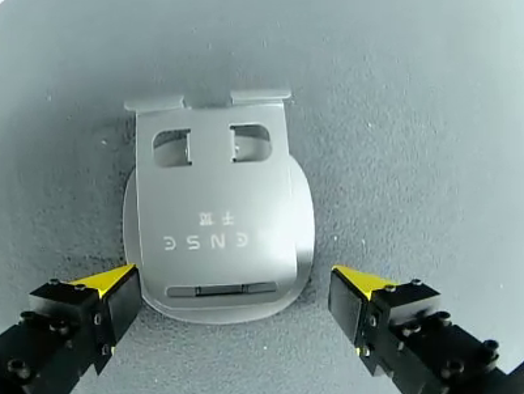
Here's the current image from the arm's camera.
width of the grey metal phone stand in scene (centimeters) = 8.3
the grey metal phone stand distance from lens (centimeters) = 9.8
